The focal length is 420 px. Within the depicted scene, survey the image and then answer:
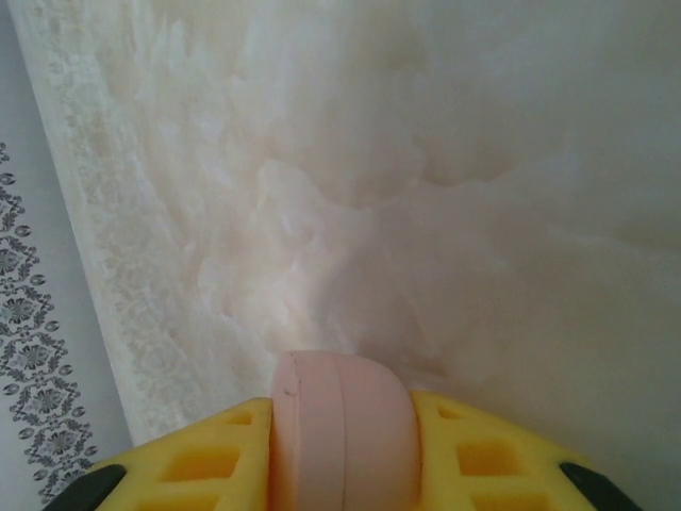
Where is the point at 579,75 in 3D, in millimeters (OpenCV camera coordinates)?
(35, -27, 60)

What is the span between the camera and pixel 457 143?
0.078 meters

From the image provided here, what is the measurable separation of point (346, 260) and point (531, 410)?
0.182ft

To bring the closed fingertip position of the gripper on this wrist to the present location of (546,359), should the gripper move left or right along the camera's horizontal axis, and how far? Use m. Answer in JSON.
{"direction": "right", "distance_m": 0.037}

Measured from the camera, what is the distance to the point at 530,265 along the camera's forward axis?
0.074 m

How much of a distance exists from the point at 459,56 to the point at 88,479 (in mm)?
91

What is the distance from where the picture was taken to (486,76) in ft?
0.232

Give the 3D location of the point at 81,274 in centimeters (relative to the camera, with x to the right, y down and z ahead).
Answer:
(-32.9, 1.8, 52.6)

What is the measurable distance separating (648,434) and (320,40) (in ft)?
0.332

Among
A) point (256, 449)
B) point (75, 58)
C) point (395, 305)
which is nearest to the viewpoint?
point (256, 449)

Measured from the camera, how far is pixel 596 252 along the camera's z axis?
6.5 cm

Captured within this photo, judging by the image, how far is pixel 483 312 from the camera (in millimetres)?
83

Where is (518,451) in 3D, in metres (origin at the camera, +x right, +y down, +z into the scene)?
(0.030, 0.032, 0.070)

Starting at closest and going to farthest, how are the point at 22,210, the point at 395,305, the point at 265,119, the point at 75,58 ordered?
the point at 395,305, the point at 265,119, the point at 75,58, the point at 22,210

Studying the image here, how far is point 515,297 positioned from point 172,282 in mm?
197

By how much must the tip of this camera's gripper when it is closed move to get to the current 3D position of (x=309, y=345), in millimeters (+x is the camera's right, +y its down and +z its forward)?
(-11, -7, 44)

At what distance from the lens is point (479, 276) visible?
8.2 cm

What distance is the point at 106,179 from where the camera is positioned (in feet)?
0.935

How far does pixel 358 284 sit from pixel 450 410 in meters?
0.040

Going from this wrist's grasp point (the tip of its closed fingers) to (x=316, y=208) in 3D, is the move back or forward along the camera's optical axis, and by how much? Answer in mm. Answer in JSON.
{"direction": "forward", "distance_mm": 22}

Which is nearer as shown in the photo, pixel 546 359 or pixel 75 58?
pixel 546 359

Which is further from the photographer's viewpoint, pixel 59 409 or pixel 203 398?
pixel 59 409

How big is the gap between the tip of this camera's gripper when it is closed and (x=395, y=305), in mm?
29

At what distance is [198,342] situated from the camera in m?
0.224

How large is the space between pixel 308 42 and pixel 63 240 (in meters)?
0.528

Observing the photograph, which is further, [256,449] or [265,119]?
[265,119]

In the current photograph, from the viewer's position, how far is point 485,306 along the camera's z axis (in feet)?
0.271
